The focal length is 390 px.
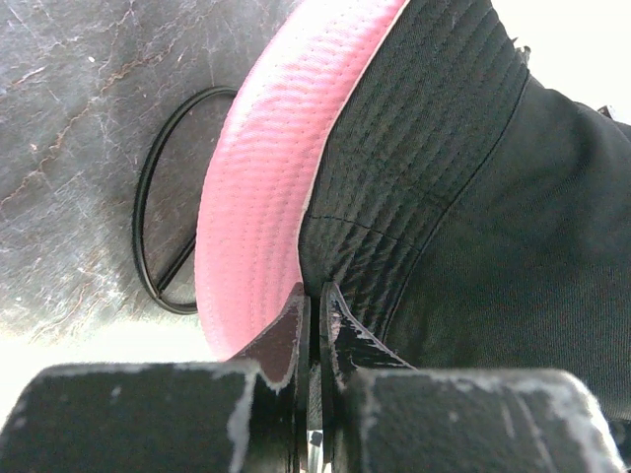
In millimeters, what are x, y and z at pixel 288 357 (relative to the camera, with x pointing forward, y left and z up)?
(78, 7, -25)

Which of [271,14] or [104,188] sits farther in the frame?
[271,14]

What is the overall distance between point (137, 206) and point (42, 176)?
0.049 meters

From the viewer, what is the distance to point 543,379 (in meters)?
0.033

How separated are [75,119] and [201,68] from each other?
80 mm

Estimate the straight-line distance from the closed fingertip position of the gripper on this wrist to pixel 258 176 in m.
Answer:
0.048

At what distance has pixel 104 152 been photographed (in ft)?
0.516

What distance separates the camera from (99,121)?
15.2cm

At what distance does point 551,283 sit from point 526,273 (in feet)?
0.039

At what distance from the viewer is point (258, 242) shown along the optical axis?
0.444 feet

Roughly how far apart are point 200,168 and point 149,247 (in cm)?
5.5

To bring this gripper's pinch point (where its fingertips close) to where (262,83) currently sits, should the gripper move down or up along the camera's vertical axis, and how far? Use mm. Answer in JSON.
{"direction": "up", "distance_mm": 66}

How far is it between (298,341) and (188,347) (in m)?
0.199

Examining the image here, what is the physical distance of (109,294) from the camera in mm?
180

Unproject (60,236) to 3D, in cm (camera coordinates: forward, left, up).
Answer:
(14.8, 10.1, 0.0)

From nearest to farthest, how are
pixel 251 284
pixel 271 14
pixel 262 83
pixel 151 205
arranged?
pixel 262 83 → pixel 251 284 → pixel 151 205 → pixel 271 14

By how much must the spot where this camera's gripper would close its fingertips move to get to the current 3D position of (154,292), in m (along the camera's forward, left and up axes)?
(0.059, 0.088, -0.011)

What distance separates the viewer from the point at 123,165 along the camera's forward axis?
16.9cm

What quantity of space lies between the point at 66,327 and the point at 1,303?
0.033 metres

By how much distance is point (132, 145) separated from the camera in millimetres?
171

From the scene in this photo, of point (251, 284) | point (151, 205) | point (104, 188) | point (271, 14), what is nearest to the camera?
point (251, 284)

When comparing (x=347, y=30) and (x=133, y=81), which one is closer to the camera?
(x=347, y=30)

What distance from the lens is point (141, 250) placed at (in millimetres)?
191

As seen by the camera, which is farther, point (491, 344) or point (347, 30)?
point (491, 344)

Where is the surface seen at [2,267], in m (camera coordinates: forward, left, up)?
(0.130, 0.109, -0.011)

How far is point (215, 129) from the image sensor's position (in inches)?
8.98

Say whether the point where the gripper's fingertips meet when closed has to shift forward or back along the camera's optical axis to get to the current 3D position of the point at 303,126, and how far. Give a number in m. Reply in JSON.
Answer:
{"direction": "back", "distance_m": 0.022}
